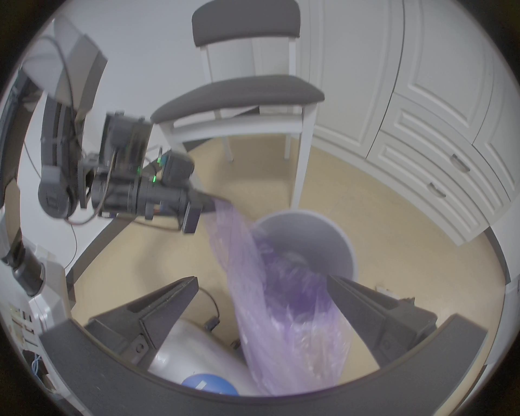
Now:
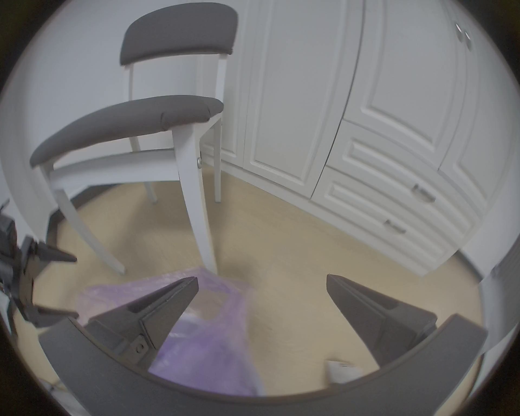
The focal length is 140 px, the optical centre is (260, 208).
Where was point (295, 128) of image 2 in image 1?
[353, 97]
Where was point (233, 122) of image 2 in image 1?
hidden
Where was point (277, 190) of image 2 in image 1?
[336, 150]
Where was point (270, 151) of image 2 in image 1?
[331, 116]
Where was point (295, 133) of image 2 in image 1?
[354, 101]
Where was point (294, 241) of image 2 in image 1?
[352, 193]
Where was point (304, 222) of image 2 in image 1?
[360, 178]
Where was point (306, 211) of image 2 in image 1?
[361, 170]
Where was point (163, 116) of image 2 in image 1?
[308, 99]
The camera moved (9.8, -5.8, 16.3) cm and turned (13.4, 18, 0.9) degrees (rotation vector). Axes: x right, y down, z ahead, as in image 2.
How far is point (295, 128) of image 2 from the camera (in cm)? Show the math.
Match in image 1: (353, 97)
Lens distortion: too large to triangulate
Depth ≈ 50.3 cm
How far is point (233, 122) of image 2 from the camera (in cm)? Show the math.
Match in image 1: hidden, so can't triangulate
Depth ≈ 63.5 cm
